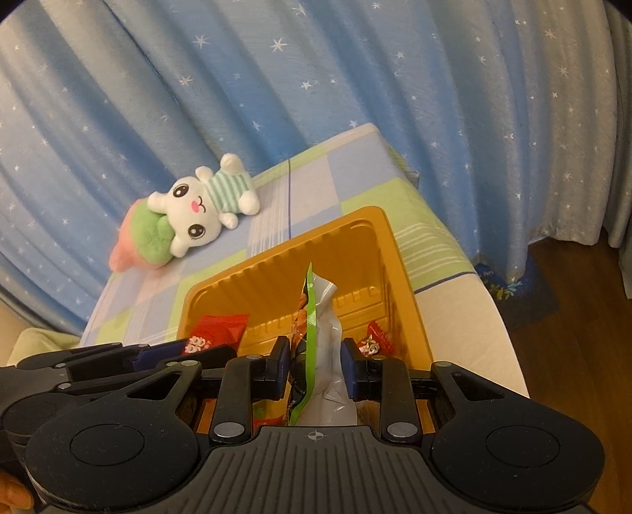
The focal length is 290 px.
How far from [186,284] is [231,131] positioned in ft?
1.171

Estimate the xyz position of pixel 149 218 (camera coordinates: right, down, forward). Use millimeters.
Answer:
(-296, -99, 465)

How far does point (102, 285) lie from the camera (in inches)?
35.58

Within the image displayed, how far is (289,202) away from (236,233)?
0.102 m

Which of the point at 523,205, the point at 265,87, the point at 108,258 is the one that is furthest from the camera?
the point at 108,258

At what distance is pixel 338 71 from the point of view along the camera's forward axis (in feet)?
1.534

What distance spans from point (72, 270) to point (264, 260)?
1015mm

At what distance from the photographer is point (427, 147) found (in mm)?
660

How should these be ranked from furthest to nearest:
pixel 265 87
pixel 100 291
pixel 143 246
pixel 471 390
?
pixel 100 291 → pixel 265 87 → pixel 143 246 → pixel 471 390

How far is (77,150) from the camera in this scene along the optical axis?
539 mm

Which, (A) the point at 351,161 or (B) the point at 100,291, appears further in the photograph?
(B) the point at 100,291

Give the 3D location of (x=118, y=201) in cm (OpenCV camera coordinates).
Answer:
(-54.8, -20.0, 67.8)

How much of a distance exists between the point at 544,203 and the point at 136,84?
125.7 cm

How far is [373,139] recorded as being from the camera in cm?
45.6

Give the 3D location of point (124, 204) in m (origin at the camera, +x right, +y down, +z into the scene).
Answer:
(-0.530, -0.193, 0.686)

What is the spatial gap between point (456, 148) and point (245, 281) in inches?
26.18

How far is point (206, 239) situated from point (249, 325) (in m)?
0.232

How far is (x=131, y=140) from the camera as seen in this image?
0.608 meters

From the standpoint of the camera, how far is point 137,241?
45.9 centimetres

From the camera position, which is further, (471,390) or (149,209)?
(149,209)

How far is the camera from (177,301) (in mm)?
432

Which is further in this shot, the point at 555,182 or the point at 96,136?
the point at 555,182

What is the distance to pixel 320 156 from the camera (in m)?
0.503
